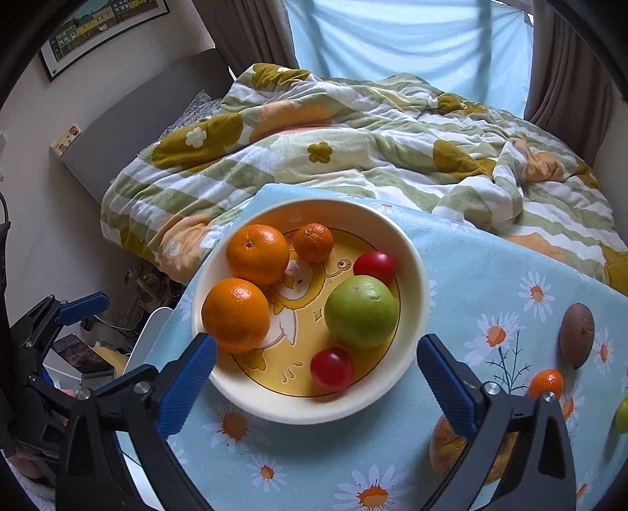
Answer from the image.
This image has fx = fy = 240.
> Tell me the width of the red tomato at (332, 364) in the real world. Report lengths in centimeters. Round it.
3 cm
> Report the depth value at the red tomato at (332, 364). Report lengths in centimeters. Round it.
16 cm
